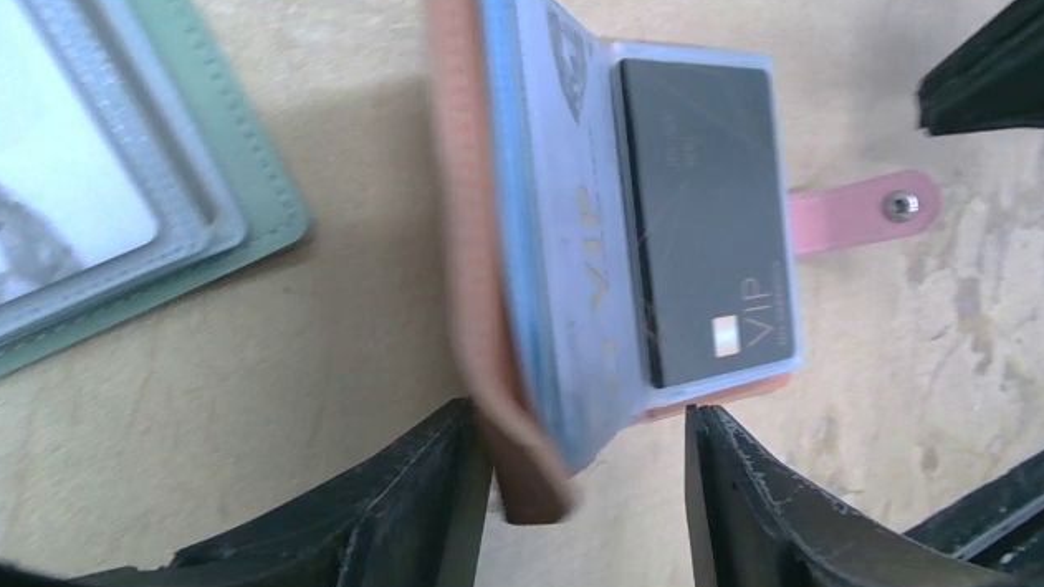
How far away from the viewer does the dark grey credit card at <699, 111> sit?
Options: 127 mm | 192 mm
192 mm
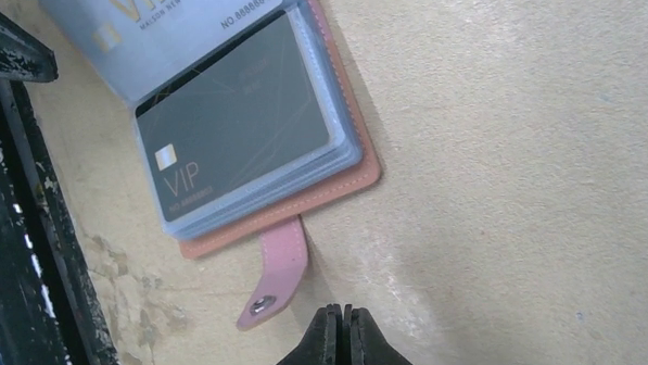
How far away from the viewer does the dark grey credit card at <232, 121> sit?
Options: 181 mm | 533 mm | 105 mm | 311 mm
181 mm
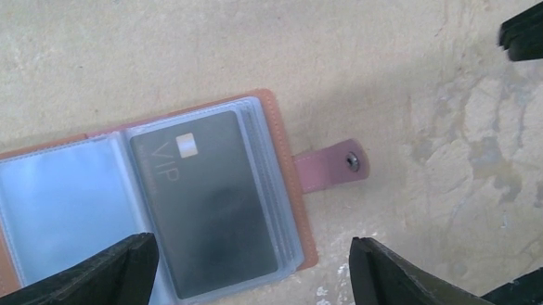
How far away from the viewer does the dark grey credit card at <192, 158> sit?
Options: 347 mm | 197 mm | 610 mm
197 mm
